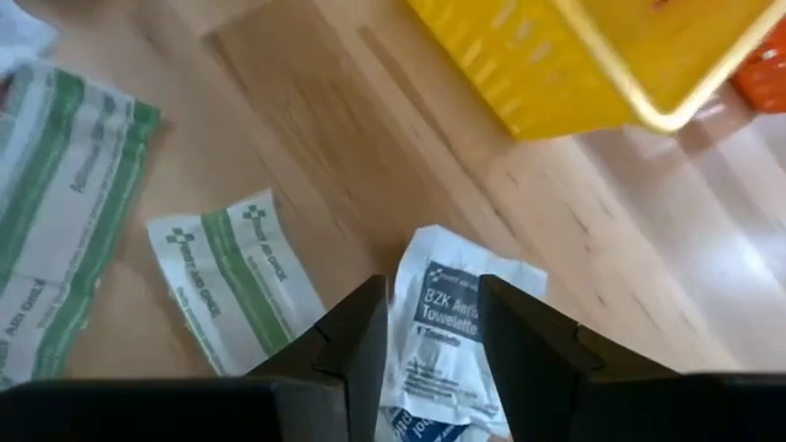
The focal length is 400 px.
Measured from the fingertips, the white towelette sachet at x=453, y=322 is 2 centimetres away.
